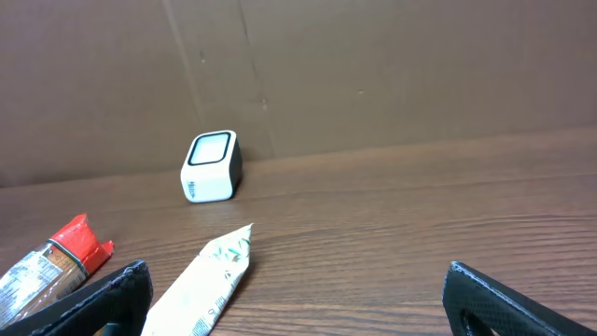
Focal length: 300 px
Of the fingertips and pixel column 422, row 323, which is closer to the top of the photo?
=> The fingertips
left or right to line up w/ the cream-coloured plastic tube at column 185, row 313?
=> Left
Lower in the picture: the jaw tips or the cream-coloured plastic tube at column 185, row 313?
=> The cream-coloured plastic tube at column 185, row 313
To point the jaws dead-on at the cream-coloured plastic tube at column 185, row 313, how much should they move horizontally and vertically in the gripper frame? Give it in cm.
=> Left: 10.4cm and down: 16.8cm
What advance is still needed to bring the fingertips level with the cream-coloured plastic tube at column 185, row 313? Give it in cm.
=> 12.5cm
